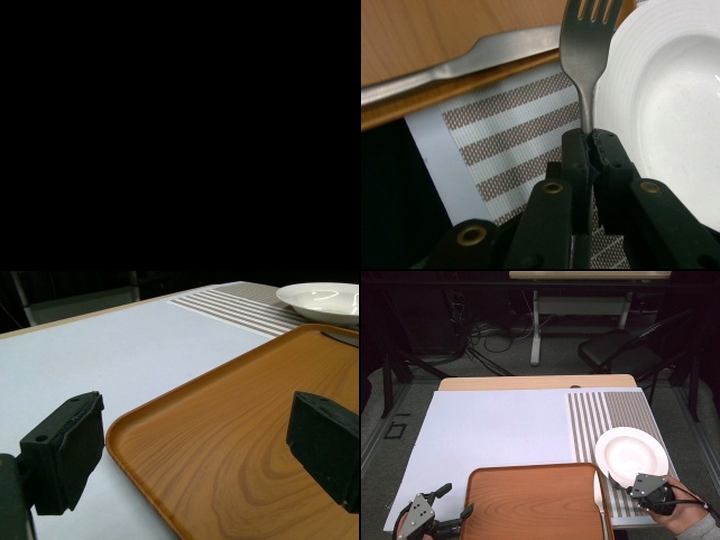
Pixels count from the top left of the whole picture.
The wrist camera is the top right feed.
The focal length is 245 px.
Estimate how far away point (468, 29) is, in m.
0.147
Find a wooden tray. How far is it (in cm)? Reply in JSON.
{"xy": [414, 28], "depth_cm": 13.7}
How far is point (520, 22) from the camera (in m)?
0.158
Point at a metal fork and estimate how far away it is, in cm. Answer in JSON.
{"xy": [585, 51], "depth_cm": 9.8}
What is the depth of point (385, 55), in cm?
13.1
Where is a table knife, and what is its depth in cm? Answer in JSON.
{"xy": [469, 62], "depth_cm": 14.1}
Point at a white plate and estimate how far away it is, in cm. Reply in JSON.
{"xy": [710, 112], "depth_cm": 19.6}
